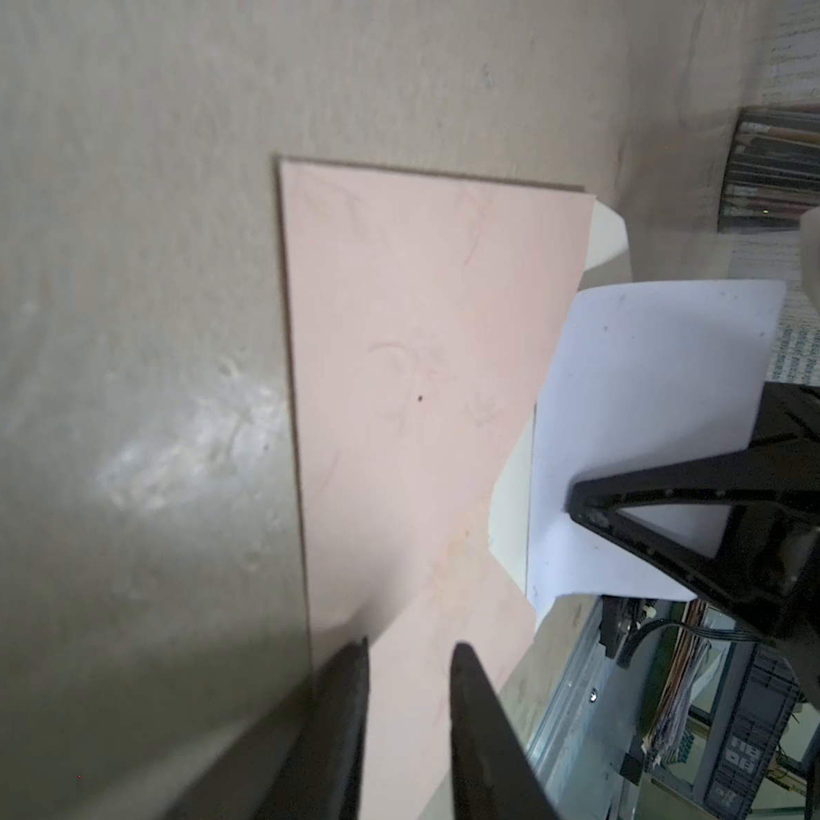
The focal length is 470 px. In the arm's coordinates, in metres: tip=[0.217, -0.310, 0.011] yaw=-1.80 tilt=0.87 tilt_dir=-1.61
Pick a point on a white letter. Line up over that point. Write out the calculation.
White letter: at (652, 376)
Going straight down, the gripper lands at: (369, 648)
Gap right in the picture ≈ 0.113 m
Gap up in the picture ≈ 0.037 m
Picture right, in the arm's axes = (cos(yaw), sin(yaw)) = (cos(-1.80), sin(-1.80)) = (-0.227, -0.974)
Picture up, in the arm's axes = (-sin(yaw), cos(yaw)) = (0.974, -0.227)
Move = gap right × picture right + gap up × picture up = 0.113 × (-0.227, -0.974) + 0.037 × (0.974, -0.227) = (0.010, -0.118) m
Goal = tip + move = (0.217, -0.310) + (0.010, -0.118) = (0.227, -0.428) m
Length of the move = √(0.010² + (-0.118)²) = 0.118 m
Lined up already (within 0.02 m)? 0.118 ≥ 0.02, so no
